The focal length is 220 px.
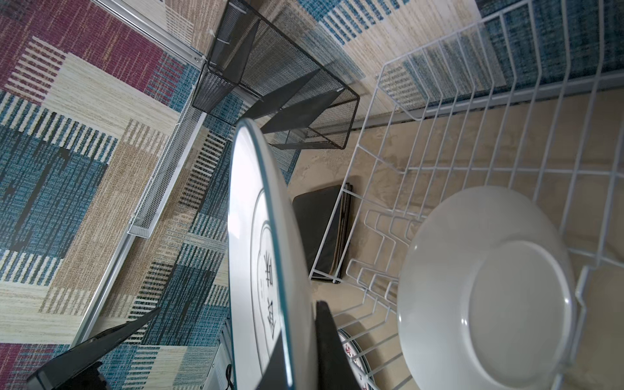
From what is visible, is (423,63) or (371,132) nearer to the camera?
(423,63)

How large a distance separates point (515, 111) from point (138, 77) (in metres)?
0.862

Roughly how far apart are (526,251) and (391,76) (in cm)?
37.5

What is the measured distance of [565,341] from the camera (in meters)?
0.187

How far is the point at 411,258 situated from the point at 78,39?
0.863 meters

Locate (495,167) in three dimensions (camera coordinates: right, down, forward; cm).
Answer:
(27.2, -3.5, 31.8)

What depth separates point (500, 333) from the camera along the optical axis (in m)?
0.173

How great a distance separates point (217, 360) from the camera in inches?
30.41

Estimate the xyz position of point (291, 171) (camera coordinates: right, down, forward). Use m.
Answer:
(-0.072, -0.082, 0.903)

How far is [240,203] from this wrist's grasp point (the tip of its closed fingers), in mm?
117

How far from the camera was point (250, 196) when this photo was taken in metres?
0.169

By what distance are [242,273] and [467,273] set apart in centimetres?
18.5

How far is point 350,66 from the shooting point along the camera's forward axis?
469 mm

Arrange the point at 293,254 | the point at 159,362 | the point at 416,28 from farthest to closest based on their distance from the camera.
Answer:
the point at 159,362 > the point at 416,28 > the point at 293,254

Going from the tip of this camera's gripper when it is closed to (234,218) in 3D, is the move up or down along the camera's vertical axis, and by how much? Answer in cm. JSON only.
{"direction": "up", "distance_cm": 2.8}

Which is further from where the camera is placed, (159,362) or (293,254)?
(159,362)

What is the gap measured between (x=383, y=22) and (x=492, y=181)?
0.283 m

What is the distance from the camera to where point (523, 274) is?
0.587ft

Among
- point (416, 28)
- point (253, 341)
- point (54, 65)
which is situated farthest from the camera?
point (54, 65)

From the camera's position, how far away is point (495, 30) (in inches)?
11.52

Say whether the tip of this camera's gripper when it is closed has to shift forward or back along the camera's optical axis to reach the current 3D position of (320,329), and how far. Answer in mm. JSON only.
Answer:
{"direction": "back", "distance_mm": 19}

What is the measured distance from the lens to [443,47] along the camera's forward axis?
345 mm

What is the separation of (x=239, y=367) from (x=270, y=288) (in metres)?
0.096

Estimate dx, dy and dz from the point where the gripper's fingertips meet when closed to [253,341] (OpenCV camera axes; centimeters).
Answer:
(-4.3, 5.9, 7.8)

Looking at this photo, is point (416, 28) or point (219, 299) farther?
point (219, 299)

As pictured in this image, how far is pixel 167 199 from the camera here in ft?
2.094

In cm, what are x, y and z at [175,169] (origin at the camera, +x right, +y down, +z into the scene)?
(-39.8, -6.5, 65.2)
